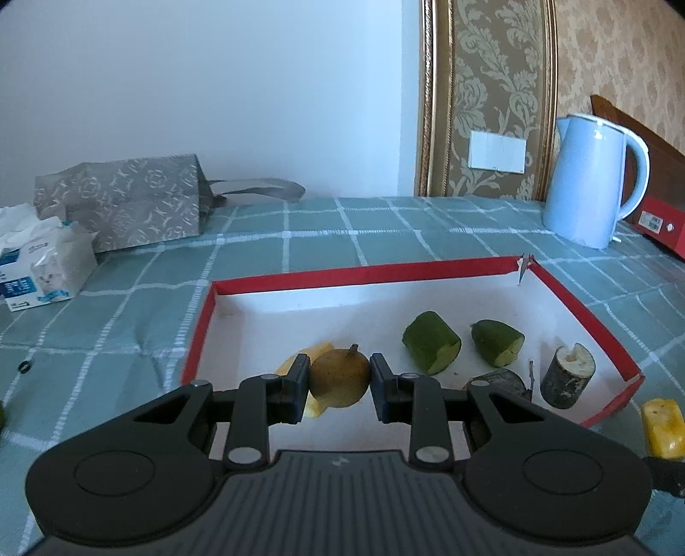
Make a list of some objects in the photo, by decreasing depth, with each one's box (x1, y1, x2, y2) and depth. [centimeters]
light blue electric kettle: [542, 114, 649, 249]; 42.1 cm
gray patterned gift bag: [34, 154, 213, 252]; 36.9 cm
white box with red rim: [181, 256, 645, 454]; 25.4 cm
green cucumber piece: [471, 319, 525, 368]; 20.5 cm
green cucumber piece: [402, 311, 462, 375]; 20.0 cm

